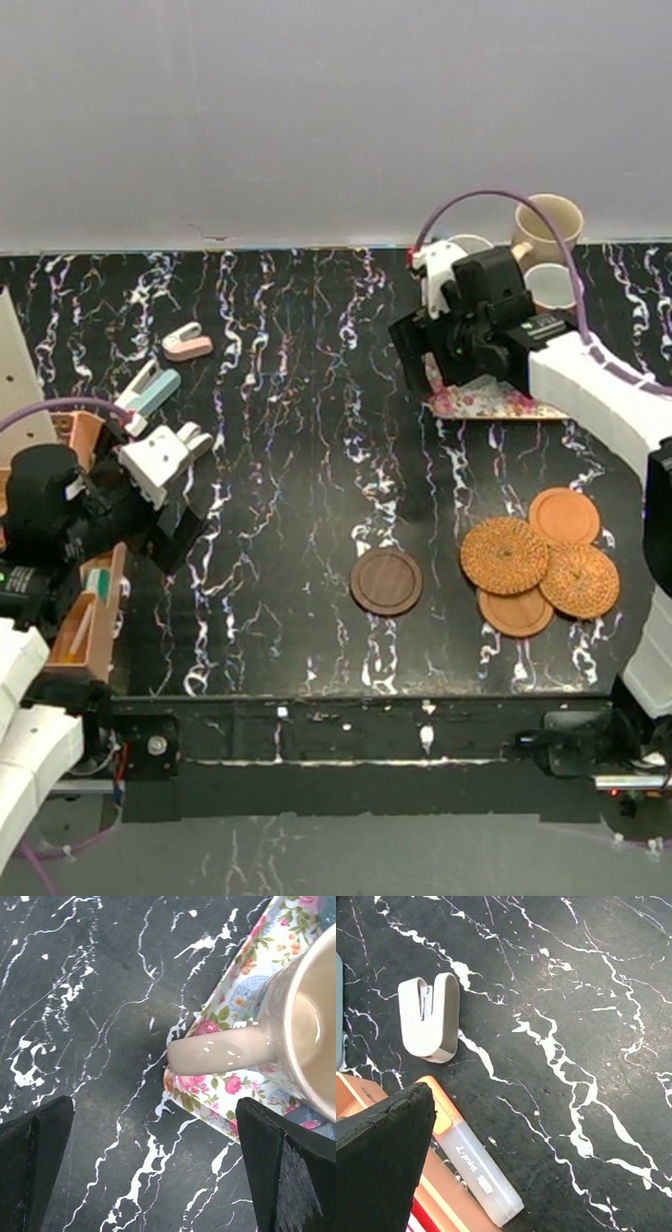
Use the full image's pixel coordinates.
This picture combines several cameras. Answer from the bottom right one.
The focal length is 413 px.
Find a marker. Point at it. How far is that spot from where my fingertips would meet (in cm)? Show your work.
Where the fingertips would meet: pixel (555, 1091), depth ≈ 14.9 cm
Marker: pixel (471, 1163), depth ≈ 27.6 cm
Forward = object depth - fingertip depth = 27.6 - 14.9 = 12.7 cm
Right of the fingertips ≈ -5.8 cm
Down from the fingertips ≈ 6.4 cm
Straight-line distance = sqrt(forward^2 + right^2 + down^2) = sqrt(12.7^2 + (-5.8)^2 + 6.4^2) = 15.4 cm
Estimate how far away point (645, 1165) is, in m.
0.27
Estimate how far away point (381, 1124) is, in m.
0.10
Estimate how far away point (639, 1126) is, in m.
0.28
